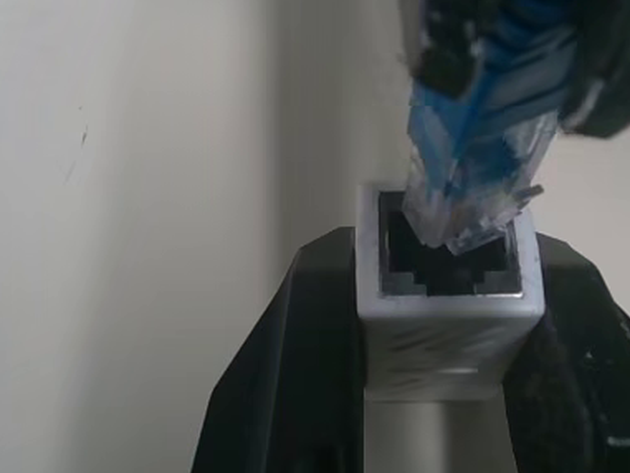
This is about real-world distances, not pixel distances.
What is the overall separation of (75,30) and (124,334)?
6.7cm

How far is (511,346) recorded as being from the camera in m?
0.075

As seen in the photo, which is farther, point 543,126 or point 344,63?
point 344,63

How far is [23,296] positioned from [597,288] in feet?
0.287

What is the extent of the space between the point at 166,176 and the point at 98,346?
3.1 cm

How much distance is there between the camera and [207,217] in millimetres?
114

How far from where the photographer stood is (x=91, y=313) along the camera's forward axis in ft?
0.354

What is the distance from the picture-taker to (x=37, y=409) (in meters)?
0.102

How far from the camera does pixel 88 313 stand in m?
0.108

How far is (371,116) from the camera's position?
0.122 metres

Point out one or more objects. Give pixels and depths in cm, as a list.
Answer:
- white coupler (442, 285): 7.0 cm

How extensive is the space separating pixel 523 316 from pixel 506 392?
0.019 metres

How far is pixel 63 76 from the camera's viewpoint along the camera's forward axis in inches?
5.07

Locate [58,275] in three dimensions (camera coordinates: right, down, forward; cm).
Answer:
(-4.2, 0.6, 11.1)

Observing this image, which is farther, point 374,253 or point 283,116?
point 283,116

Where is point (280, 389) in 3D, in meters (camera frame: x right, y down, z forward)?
(-0.003, 0.014, 0.064)

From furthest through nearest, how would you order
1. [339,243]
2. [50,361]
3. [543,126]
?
1. [50,361]
2. [339,243]
3. [543,126]

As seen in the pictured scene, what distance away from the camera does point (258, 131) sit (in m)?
0.122
